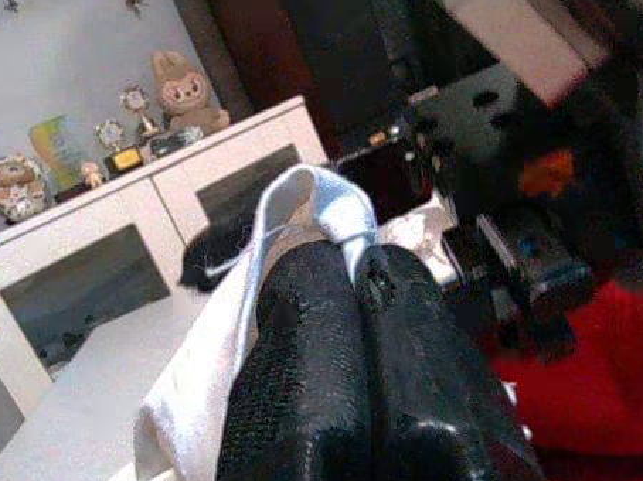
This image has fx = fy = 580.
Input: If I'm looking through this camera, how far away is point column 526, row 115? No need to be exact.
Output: 0.13 metres from the camera.
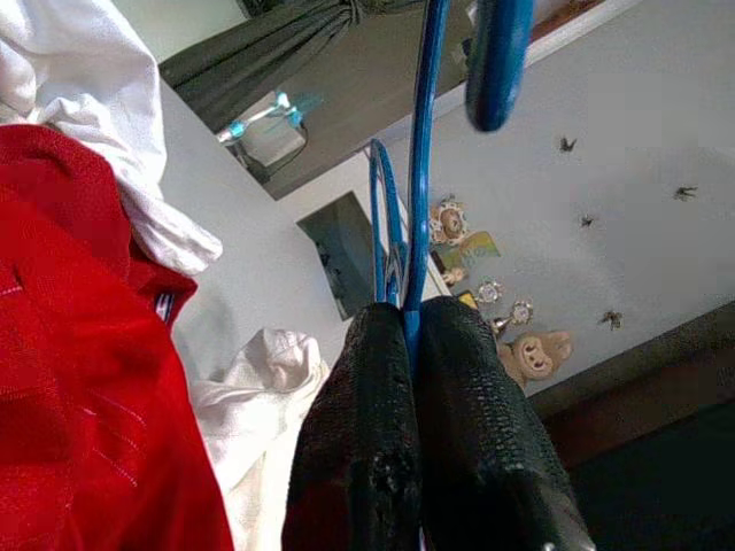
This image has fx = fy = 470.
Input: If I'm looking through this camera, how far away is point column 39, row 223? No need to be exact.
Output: 0.17 metres from the camera.
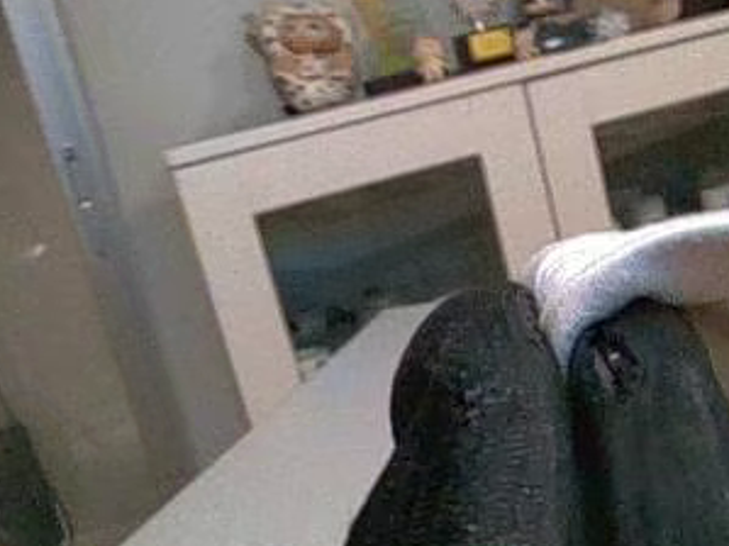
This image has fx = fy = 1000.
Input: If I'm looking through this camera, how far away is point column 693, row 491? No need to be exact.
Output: 0.06 metres from the camera.
